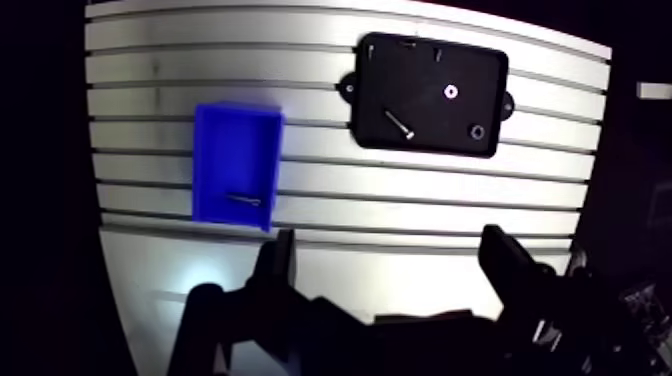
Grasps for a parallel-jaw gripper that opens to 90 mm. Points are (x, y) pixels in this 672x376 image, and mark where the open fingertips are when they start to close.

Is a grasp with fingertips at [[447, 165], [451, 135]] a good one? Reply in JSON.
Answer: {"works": true}

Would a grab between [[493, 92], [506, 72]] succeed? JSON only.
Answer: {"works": false, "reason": "too_narrow"}

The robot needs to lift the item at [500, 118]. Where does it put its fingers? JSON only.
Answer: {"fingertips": [[432, 161], [435, 136]]}

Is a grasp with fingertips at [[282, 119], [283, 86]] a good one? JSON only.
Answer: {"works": false, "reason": "finger_hits_object"}

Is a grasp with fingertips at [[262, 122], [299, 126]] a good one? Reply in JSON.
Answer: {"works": false, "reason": "off_balance"}

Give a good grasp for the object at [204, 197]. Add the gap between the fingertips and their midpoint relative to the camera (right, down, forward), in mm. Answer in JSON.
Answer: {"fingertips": [[185, 166], [223, 172]], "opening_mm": 52, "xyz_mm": [-150, -28, 475]}

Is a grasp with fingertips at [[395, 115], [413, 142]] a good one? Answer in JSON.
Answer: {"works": false, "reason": "finger_hits_object"}

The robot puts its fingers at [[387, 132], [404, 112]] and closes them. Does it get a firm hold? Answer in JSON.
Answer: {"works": true}

